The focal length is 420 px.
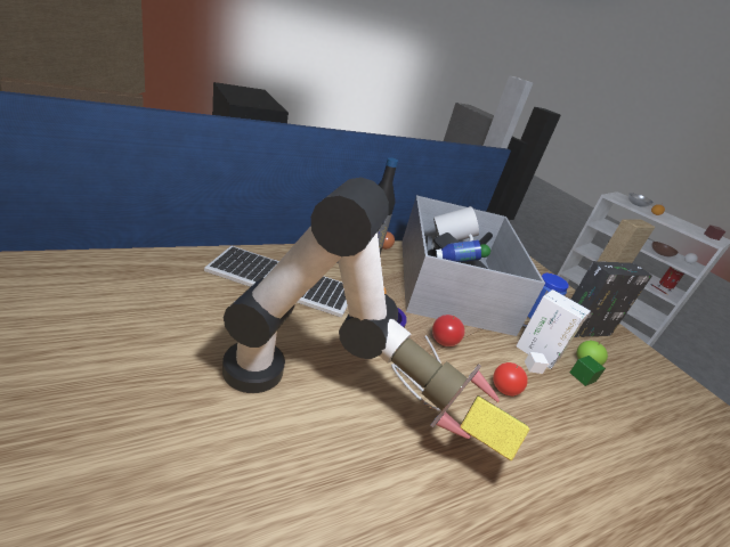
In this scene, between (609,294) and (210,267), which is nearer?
(210,267)

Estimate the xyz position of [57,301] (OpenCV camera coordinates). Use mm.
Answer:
(-616, 56, 848)

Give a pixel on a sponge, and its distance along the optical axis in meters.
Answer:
(494, 427), 0.677 meters

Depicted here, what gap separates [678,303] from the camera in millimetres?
2242

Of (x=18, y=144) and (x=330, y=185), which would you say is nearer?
(x=18, y=144)

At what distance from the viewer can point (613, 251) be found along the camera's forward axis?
2.071 metres

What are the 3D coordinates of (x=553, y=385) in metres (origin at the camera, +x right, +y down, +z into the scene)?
(0.435, 0.259, 0.976)

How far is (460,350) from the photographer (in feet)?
3.307

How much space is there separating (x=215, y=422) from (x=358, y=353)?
0.263 metres

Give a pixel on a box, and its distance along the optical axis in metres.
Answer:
(608, 295), 1.105 metres

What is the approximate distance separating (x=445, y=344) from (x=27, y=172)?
1073mm

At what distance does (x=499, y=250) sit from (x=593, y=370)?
484 millimetres

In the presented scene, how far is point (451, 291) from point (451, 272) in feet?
0.173

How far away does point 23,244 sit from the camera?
1096 mm

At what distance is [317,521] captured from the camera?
605 millimetres

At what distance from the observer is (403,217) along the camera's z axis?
1.597 m

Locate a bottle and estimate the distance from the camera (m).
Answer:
(461, 252), 1.082 m

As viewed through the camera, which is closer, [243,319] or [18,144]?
[243,319]

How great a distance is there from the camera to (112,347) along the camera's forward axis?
2.570 feet

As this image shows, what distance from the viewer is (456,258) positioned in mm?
1087
